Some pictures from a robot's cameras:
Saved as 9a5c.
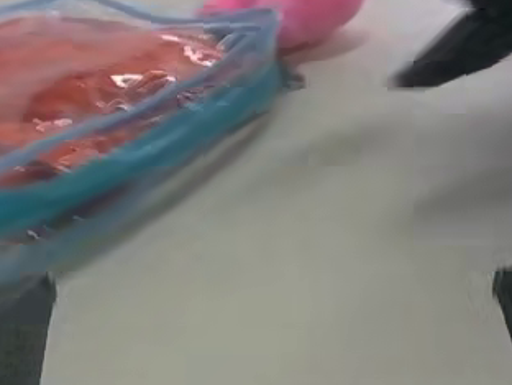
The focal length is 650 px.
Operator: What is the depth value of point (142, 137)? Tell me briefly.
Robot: Depth: 26.0 cm.
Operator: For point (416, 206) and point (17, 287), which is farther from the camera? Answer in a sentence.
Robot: Point (416, 206) is the farther one.
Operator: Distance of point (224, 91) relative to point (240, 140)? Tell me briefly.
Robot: Around 4.3 cm, point to point.
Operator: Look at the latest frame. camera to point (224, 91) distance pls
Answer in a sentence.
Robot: It's 30.1 cm away.
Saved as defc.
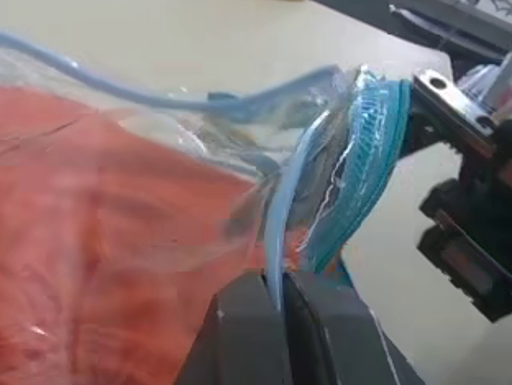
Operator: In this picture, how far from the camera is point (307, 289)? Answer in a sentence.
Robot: It's 8.3 cm away.
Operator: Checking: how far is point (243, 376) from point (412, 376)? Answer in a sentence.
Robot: That's roughly 1.8 cm.
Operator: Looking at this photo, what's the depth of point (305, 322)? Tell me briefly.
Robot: Roughly 7.7 cm.
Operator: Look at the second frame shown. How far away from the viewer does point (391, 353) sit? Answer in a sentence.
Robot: It's roughly 7.2 cm from the lens.
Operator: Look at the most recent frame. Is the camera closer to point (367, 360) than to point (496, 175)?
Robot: Yes
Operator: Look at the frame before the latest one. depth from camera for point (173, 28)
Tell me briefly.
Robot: 37.0 cm.
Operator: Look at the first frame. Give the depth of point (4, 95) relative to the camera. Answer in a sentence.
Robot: Point (4, 95) sits about 29.2 cm away.
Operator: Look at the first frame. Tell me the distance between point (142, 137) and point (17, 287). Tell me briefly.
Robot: Around 17.6 cm.
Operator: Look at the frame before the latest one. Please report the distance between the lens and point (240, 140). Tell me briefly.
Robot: Estimated at 33.8 cm.
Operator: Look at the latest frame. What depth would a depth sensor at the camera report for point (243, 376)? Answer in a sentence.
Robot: It's roughly 6.5 cm from the lens.
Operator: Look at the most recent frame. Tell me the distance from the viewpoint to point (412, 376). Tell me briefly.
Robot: 6.9 cm, roughly.
